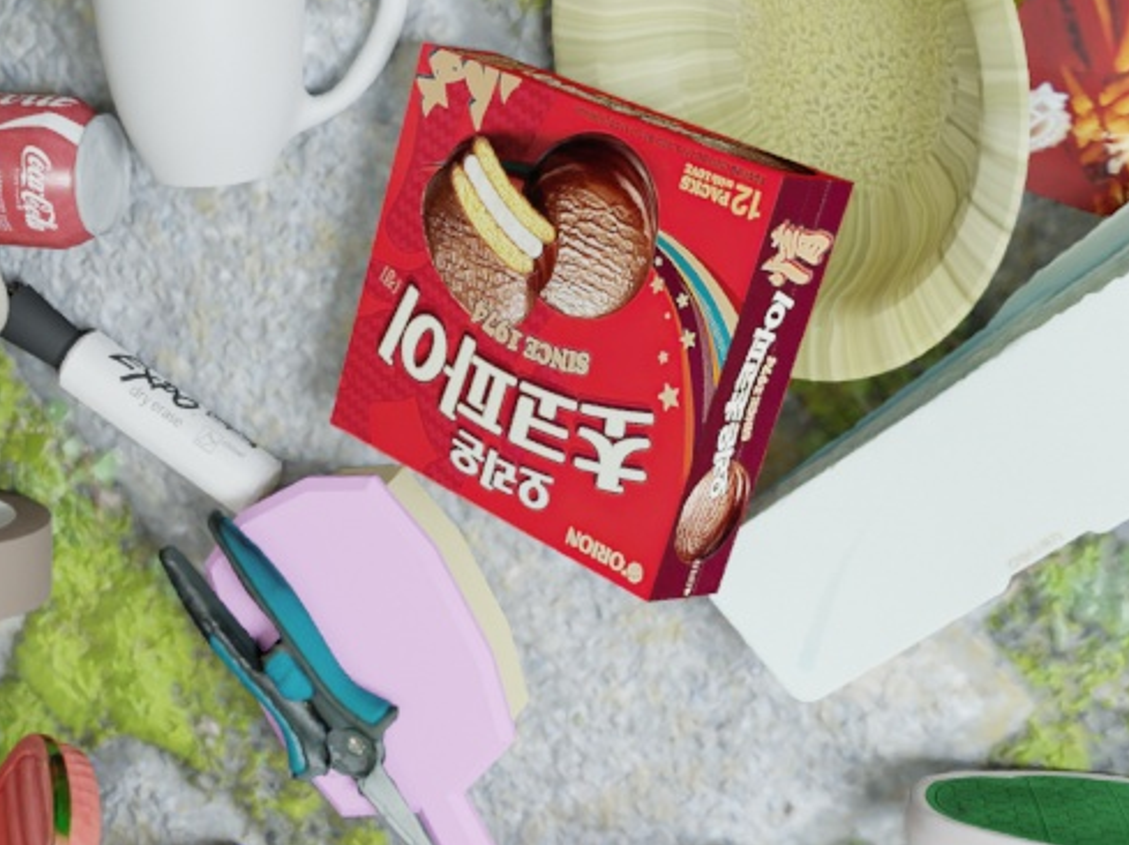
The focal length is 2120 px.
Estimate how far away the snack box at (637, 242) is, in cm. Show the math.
Opposite edges: (645, 107), (500, 521)
Actual size ≈ 14.1 cm
Apparent size = sqrt((645 - 500)^2 + (521 - 107)^2) = 439 px
Depth = focal length * actual size / apparent size = 2120 * 14.1 / 439 = 68.1 cm
